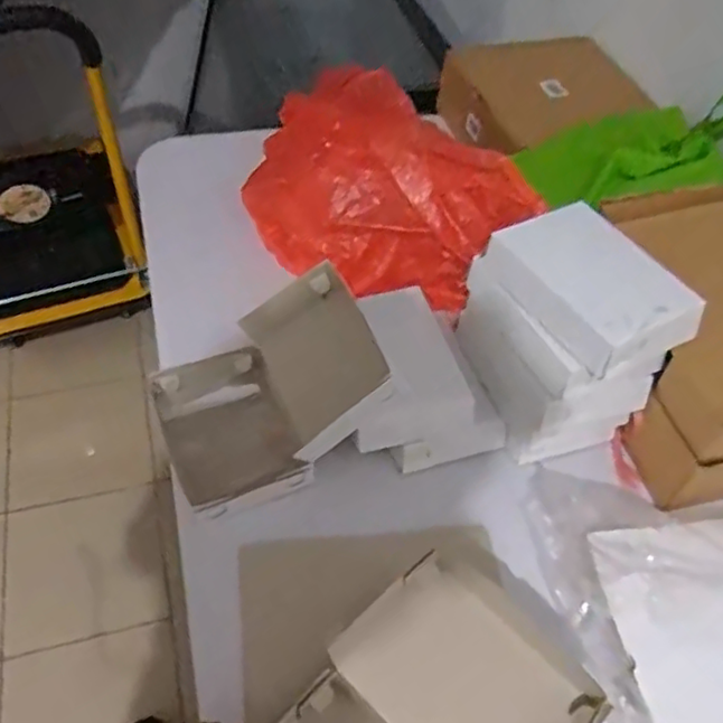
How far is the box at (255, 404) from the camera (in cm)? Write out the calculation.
Edges: (173, 466), (372, 332)
Real size: about 23.9 cm
Apparent size = sqrt((372 - 173)^2 + (466 - 332)^2) = 240 px
Focal length: about 690 px
Depth = focal length * real size / apparent size = 690 * 23.9 / 240 = 68.7 cm
